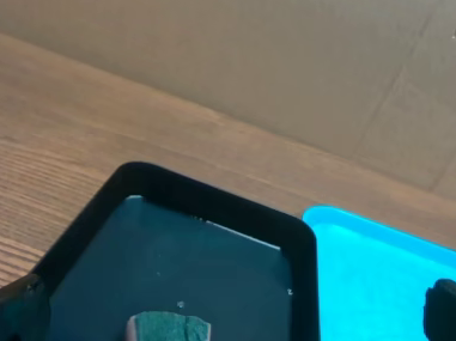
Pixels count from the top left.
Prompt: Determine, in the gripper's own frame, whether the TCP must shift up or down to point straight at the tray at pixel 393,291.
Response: down

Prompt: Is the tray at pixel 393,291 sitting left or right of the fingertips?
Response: right

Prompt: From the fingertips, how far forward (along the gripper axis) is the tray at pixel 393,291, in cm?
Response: 21.3 cm

